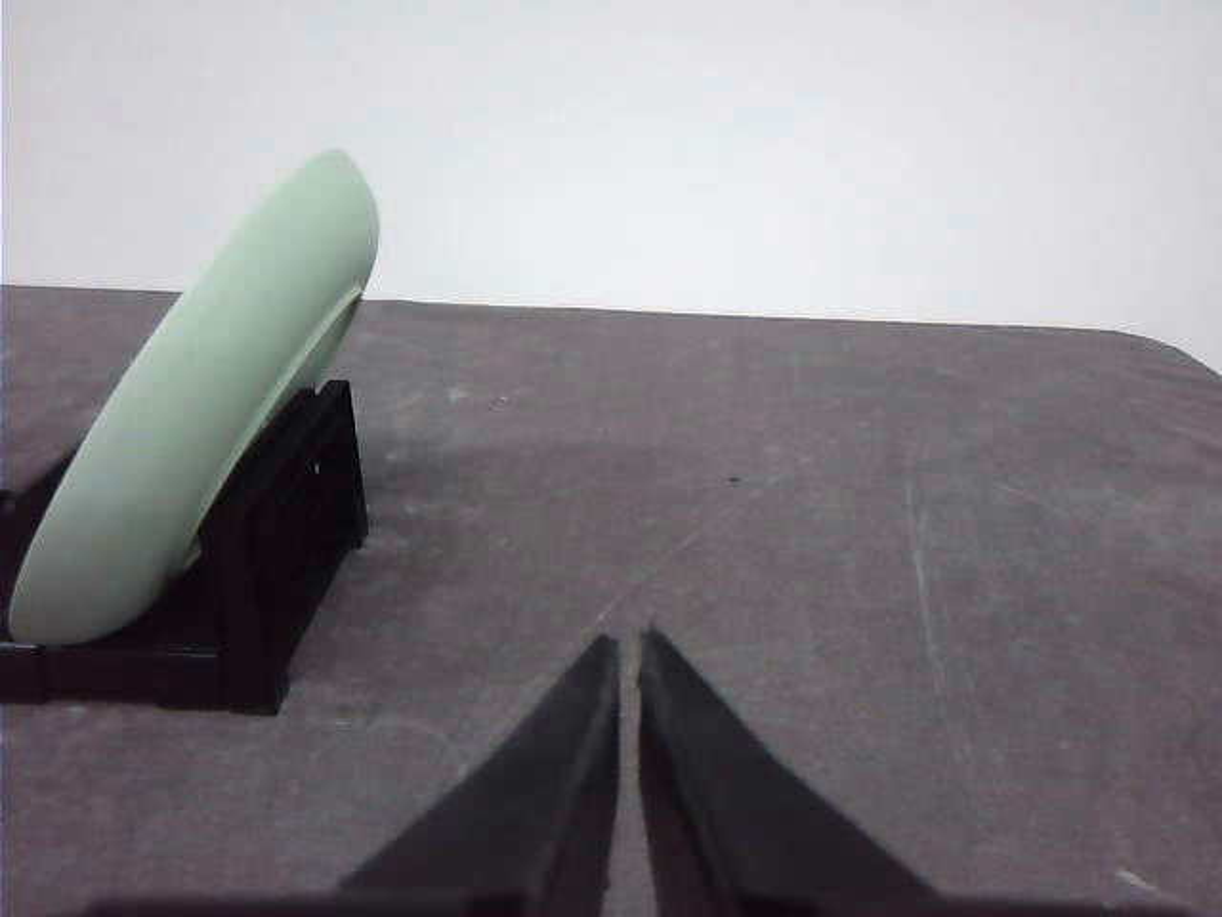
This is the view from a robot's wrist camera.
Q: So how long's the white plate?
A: 17.6 cm
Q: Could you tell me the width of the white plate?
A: 4.2 cm
